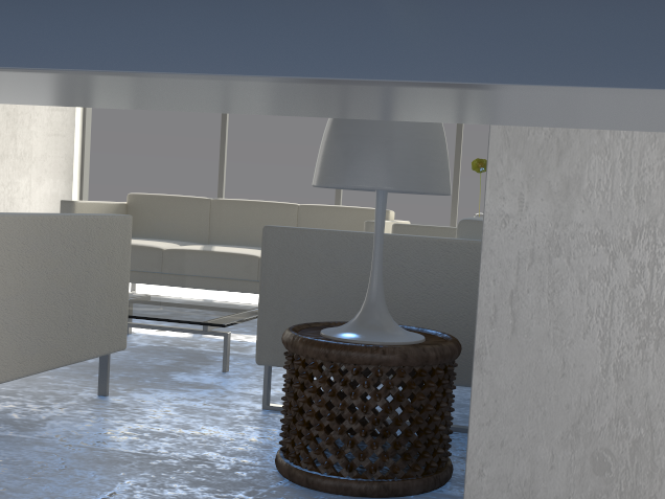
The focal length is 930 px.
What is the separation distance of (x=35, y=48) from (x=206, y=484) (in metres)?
1.95

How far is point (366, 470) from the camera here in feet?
7.04

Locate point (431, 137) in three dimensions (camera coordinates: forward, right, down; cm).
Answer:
(220, 24, -27)

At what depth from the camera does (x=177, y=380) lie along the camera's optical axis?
3.38 metres

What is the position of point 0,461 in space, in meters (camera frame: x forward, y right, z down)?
(2.29, -0.80, 0.51)

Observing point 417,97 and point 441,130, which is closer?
point 417,97

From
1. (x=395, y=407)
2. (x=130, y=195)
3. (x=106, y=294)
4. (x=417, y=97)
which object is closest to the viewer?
(x=417, y=97)

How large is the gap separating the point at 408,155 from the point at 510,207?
1.95 feet

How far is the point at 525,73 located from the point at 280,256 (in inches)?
103

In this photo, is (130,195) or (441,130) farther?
(130,195)

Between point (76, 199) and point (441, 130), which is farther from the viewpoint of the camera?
point (76, 199)

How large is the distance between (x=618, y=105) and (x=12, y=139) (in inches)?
332

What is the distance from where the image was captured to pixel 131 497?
207cm

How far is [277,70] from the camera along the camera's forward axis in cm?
32

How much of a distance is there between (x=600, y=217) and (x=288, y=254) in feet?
4.79

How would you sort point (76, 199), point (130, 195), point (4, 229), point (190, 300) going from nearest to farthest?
1. point (4, 229)
2. point (190, 300)
3. point (130, 195)
4. point (76, 199)

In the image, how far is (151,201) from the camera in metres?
5.89

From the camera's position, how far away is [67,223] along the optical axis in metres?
2.68

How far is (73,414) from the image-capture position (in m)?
2.79

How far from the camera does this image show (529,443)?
5.26 feet

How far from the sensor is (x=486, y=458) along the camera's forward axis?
162cm

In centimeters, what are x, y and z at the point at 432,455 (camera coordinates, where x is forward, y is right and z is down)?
(222, 24, 50)

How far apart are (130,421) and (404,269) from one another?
922 millimetres
